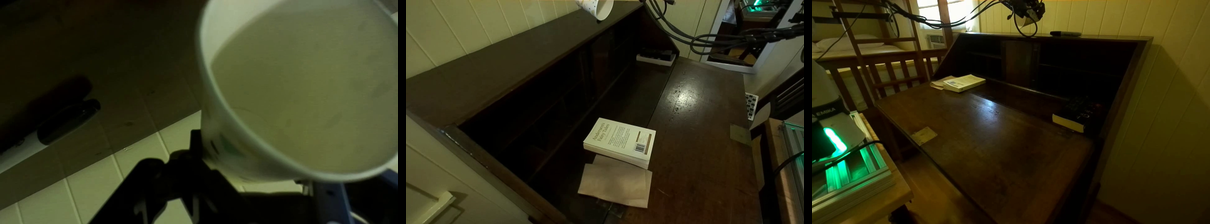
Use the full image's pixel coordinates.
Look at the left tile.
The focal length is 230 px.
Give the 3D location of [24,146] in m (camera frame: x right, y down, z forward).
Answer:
(-0.143, 0.027, 0.185)

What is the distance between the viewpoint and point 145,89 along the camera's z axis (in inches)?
9.13

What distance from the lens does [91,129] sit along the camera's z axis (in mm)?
255

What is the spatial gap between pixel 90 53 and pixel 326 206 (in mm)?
152

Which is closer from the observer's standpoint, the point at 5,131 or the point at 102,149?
the point at 5,131

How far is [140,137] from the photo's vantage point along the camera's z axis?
14.55 inches

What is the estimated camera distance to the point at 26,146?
0.185 metres

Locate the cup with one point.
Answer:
[298,87]

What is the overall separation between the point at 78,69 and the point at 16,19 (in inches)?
2.02

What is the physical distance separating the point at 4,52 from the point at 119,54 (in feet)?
0.206

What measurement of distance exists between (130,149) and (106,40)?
26.3 cm

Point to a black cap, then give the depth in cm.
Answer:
[68,121], 17.9 cm

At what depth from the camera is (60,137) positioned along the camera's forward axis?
18.6 cm

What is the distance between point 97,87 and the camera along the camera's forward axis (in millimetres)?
187

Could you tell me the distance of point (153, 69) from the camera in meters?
0.203

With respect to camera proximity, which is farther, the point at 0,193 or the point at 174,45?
the point at 0,193

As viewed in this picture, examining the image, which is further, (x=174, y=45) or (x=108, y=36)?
(x=174, y=45)

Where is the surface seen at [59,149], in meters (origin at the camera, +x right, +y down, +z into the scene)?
(-0.163, 0.042, 0.265)

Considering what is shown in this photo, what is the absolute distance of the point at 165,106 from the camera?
0.300 metres
